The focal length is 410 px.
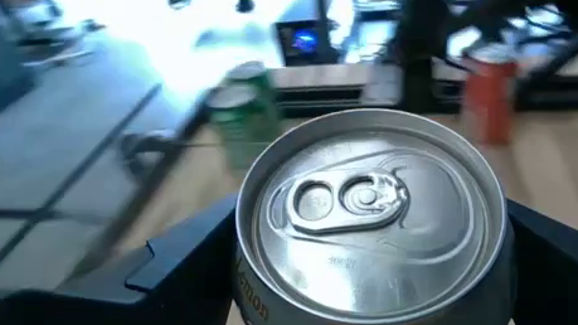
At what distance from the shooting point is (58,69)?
355.0 centimetres

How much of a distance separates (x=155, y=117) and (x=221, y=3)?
6.947 ft

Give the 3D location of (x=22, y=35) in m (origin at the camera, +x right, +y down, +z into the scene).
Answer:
(-2.474, -1.185, 3.991)

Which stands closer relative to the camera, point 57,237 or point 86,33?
point 57,237

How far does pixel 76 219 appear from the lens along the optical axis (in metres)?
1.967

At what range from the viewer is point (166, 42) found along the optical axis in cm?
363.1

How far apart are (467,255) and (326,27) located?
6.969 ft

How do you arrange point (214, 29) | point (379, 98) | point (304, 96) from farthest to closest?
point (214, 29) → point (304, 96) → point (379, 98)

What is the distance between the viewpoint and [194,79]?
2907 millimetres

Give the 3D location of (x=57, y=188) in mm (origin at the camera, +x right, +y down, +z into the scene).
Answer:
(-1176, 129, 2206)

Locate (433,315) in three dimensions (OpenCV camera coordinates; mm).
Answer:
(23, 25, 64)

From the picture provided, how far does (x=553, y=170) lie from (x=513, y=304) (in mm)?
476

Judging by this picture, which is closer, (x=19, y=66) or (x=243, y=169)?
(x=243, y=169)

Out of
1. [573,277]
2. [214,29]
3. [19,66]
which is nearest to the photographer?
[573,277]

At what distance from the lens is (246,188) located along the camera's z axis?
87 millimetres

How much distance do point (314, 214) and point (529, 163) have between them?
504 millimetres

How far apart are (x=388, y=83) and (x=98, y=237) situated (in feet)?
1.553

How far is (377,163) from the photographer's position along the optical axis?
86mm

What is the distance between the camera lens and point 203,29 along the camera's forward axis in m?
3.709

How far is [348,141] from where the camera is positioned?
0.308ft

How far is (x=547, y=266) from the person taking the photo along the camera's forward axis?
7.5cm

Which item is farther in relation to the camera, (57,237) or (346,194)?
(57,237)

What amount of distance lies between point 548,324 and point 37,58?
4.407 meters
